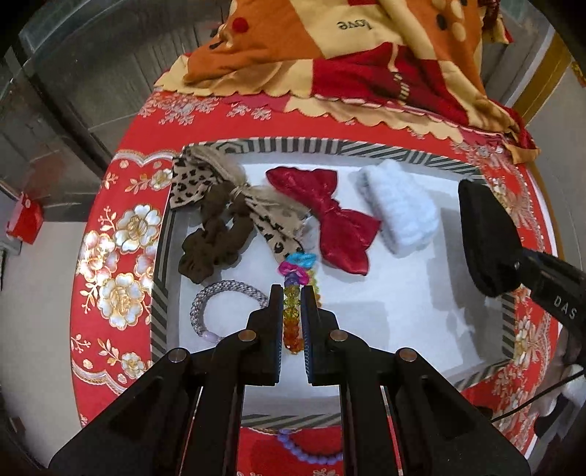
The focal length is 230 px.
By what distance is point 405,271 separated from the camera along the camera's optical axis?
0.18 meters

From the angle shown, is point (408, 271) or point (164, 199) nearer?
point (408, 271)

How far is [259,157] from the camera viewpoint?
0.21 m

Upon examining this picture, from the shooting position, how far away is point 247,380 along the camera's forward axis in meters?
0.07

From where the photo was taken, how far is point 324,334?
8.3 cm

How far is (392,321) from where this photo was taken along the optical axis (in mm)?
171

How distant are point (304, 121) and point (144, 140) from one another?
212 millimetres

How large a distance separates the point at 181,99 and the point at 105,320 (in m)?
0.31

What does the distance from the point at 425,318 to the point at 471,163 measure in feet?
0.81

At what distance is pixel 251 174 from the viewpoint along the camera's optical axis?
0.21 metres

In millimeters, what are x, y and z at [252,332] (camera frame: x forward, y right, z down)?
(81, -14, 36)

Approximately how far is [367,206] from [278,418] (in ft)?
0.64

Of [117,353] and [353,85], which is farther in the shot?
[353,85]

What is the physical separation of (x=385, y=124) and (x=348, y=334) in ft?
0.89

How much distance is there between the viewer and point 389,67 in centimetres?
26.7

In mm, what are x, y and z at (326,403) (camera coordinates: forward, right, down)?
(147, 30, 134)

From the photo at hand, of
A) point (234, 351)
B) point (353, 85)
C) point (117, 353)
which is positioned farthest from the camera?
point (353, 85)

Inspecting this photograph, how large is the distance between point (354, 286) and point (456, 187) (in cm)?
18.8

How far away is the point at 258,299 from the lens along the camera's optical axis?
0.568ft

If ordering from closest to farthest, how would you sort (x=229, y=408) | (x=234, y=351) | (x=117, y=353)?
(x=229, y=408) → (x=234, y=351) → (x=117, y=353)

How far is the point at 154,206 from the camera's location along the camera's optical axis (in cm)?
20.5

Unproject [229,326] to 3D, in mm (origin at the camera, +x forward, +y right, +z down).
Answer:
(167, -48, 70)

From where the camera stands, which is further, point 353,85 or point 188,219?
point 353,85
